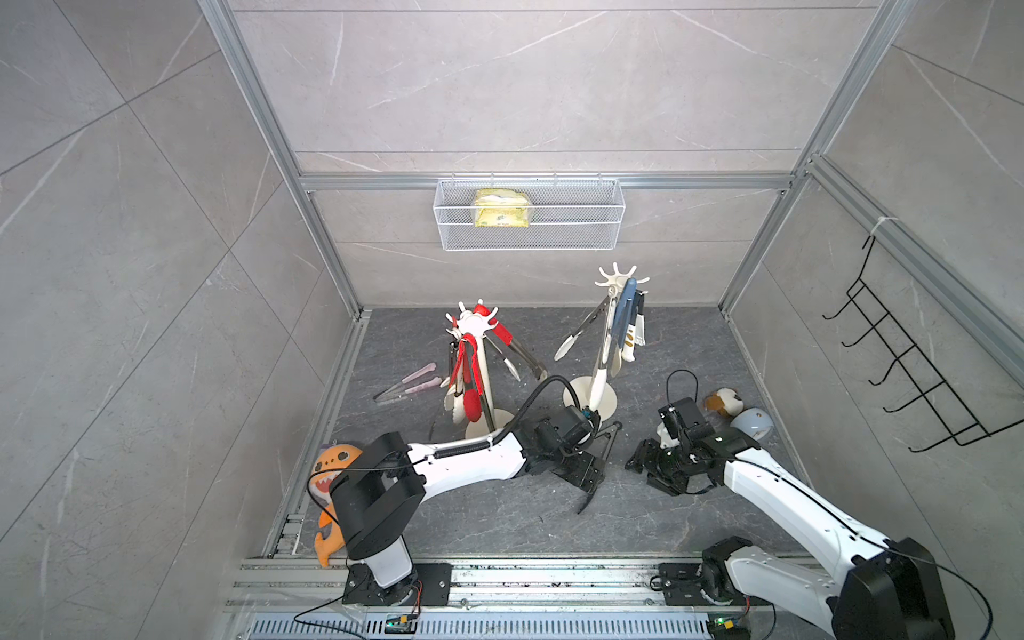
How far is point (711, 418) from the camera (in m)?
0.987
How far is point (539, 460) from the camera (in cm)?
60.3
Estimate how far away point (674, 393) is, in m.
1.033
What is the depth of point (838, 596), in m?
0.423
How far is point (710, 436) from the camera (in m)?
0.616
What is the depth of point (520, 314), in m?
1.219
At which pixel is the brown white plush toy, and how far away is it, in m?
(726, 400), 0.990 m
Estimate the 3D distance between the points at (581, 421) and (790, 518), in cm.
29.8
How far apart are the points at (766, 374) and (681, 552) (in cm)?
59.1
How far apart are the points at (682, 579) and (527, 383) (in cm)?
54.6
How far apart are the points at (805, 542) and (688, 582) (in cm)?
34.7
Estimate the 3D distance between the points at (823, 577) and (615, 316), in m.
0.468
